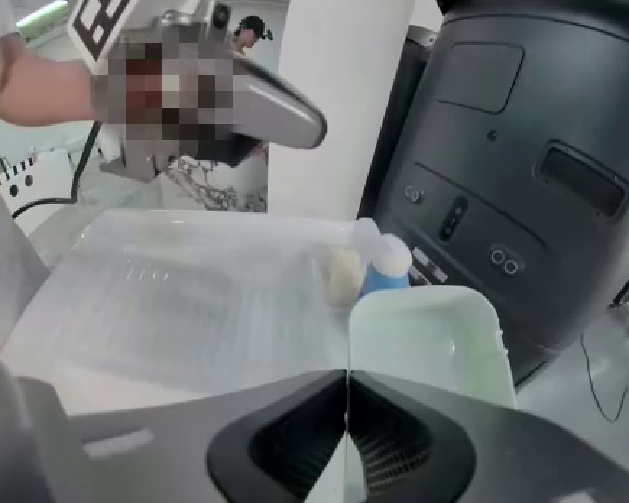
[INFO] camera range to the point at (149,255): 28.1 cm.
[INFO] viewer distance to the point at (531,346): 23.0 cm.
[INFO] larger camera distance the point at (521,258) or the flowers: Not found.
